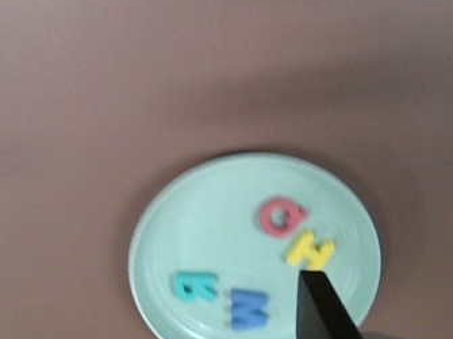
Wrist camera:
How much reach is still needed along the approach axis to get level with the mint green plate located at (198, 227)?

0.266 meters

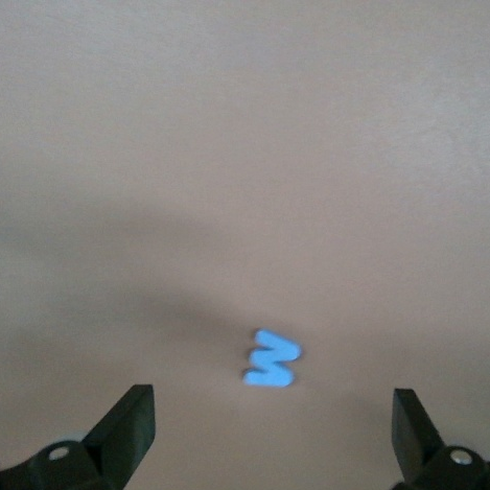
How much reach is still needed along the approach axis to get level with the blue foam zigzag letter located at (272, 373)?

0.106 meters

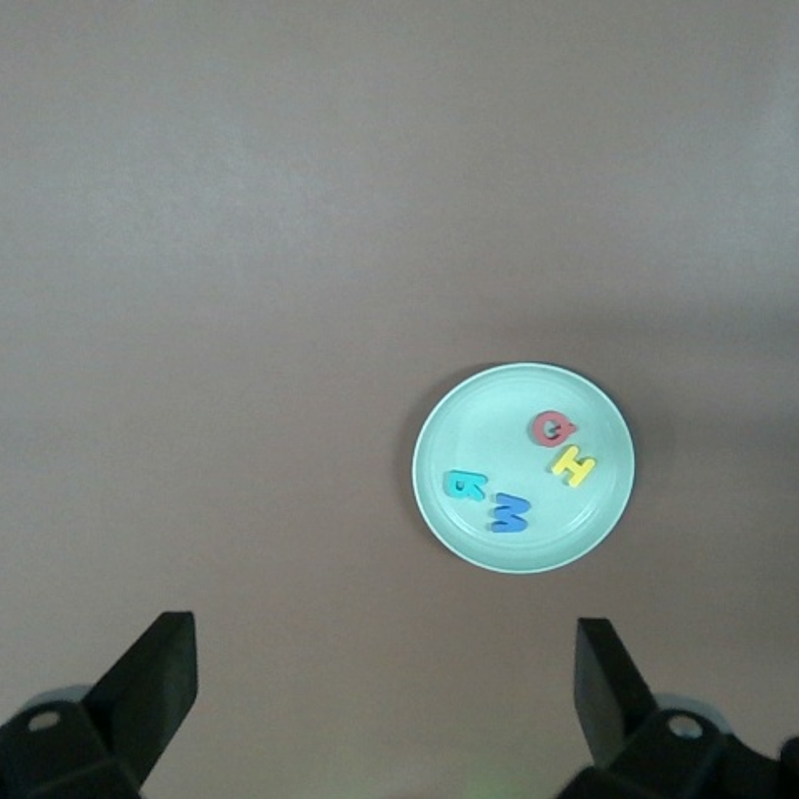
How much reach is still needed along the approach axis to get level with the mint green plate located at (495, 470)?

0.439 meters

